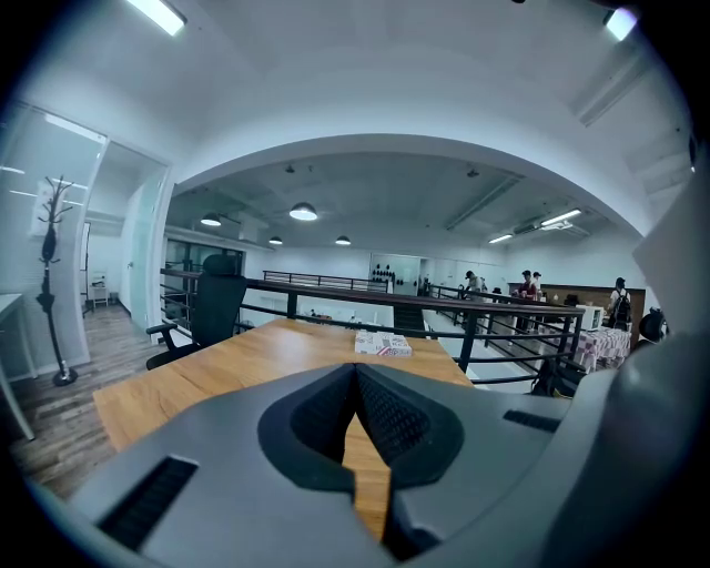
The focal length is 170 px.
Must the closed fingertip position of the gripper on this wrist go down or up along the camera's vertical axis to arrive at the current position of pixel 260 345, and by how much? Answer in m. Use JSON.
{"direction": "down", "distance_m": 0.230}

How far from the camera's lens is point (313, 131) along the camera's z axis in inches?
47.62

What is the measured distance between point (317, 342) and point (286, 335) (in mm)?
180

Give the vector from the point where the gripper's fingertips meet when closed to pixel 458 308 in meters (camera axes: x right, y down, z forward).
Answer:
(0.700, 0.129, 0.950)

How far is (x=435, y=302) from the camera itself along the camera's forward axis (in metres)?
1.102

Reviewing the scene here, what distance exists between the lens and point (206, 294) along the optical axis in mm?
1112

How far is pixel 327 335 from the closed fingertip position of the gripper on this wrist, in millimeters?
842

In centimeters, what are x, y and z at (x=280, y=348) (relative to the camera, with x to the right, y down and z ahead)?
(-34.2, 29.4, 68.0)

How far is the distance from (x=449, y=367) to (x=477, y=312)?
61.5cm

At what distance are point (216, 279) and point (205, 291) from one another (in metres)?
0.162

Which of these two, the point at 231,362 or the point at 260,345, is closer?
the point at 231,362

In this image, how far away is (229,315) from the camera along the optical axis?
1.065 metres

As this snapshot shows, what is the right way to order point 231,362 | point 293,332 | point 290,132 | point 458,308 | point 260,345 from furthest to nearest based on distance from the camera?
1. point 290,132
2. point 458,308
3. point 293,332
4. point 260,345
5. point 231,362

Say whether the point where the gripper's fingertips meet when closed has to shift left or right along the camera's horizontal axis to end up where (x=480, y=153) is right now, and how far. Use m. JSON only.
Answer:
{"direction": "right", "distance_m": 1.100}

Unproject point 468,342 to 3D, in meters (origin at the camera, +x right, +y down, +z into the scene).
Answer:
(0.849, 0.454, 1.104)

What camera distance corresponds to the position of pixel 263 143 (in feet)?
4.274

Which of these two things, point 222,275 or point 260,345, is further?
point 222,275

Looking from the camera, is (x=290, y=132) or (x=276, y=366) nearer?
(x=276, y=366)

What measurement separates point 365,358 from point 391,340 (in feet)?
0.745

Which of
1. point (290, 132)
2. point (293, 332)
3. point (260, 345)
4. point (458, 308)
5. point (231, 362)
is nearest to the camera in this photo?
point (231, 362)

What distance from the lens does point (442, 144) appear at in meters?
1.112

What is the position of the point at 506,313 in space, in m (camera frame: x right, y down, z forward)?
(1.099, 0.226, 0.988)

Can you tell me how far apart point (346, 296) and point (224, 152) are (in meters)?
2.293

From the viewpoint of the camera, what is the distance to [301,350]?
70.2cm

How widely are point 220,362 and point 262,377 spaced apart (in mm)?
194

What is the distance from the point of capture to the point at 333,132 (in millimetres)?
1178

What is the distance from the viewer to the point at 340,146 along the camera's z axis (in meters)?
1.308
